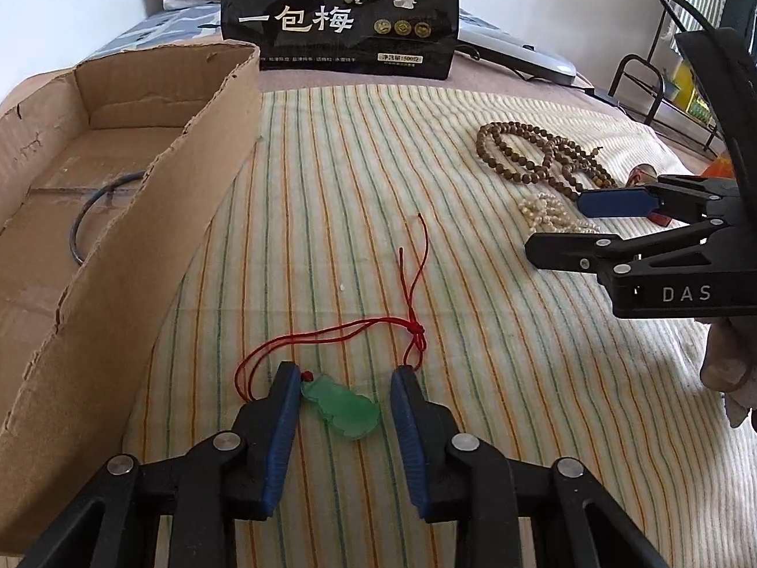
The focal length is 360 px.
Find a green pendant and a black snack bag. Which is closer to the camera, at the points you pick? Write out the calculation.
Green pendant: pixel (346, 411), depth ≈ 11.3 cm
Black snack bag: pixel (353, 3), depth ≈ 26.8 cm
Comparison: 11.3 < 26.8
Closer: green pendant
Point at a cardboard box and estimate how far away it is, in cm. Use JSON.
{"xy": [95, 332], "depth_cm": 7.6}
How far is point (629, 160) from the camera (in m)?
0.26
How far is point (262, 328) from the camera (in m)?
0.13
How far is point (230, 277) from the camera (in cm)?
14.5
